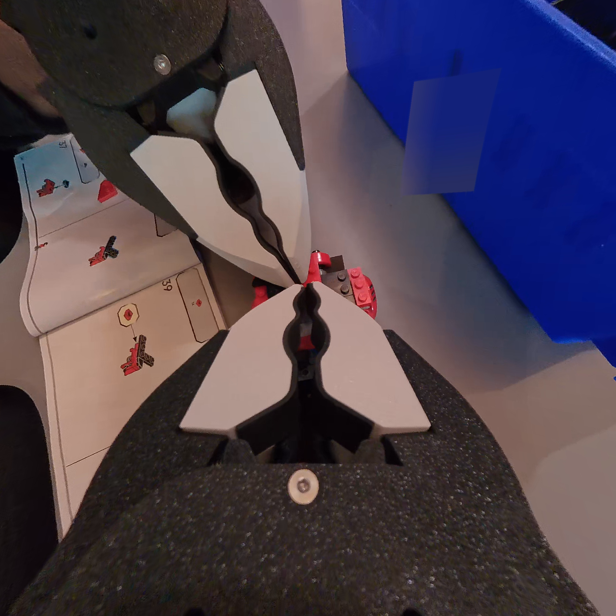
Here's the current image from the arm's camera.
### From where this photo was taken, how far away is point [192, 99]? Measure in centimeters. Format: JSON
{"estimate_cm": 11.6}

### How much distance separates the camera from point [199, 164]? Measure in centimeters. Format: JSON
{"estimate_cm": 11.1}

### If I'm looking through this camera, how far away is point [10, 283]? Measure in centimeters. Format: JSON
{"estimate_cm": 20.4}

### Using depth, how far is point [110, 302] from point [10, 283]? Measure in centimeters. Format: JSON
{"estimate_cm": 9.7}

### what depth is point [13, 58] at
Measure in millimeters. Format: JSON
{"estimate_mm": 126}

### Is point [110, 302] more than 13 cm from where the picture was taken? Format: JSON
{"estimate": true}

